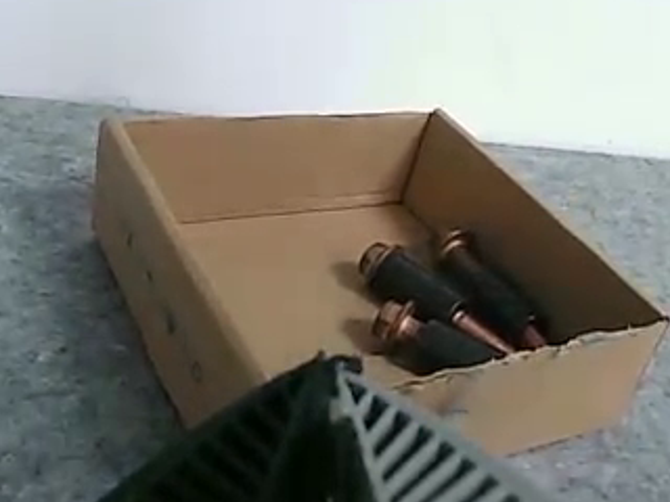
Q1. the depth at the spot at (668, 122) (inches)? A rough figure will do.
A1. 21 inches

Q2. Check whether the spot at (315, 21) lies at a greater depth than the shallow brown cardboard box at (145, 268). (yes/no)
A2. yes

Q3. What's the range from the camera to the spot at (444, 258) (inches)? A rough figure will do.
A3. 15 inches

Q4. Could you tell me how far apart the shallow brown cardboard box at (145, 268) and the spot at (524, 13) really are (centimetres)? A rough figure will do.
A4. 26 centimetres

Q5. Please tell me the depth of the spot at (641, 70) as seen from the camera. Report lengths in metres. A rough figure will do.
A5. 0.51 metres

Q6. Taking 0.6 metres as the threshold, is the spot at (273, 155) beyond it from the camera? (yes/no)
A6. no

